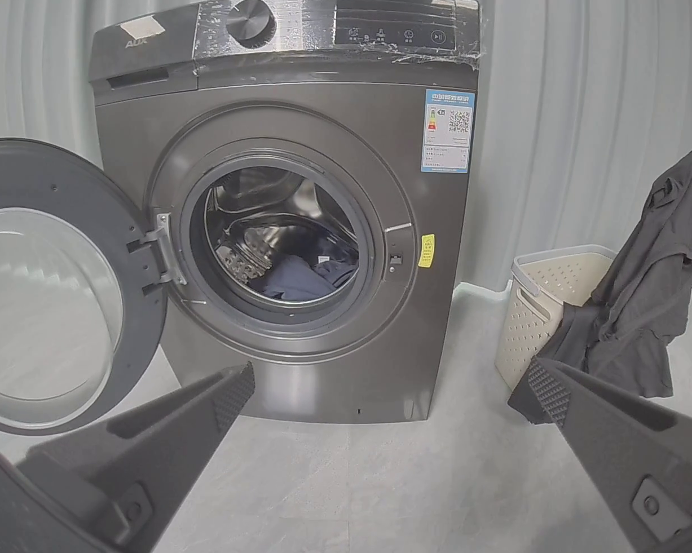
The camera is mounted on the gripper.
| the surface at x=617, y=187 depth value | 0.857 m |
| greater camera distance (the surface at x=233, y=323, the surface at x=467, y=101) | The surface at x=233, y=323 |
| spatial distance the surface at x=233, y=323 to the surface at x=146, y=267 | 0.182 m |
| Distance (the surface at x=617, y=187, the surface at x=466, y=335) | 0.897 m |
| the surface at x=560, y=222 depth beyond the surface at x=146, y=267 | 0.544 m |
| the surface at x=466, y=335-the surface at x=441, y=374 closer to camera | The surface at x=441, y=374 |
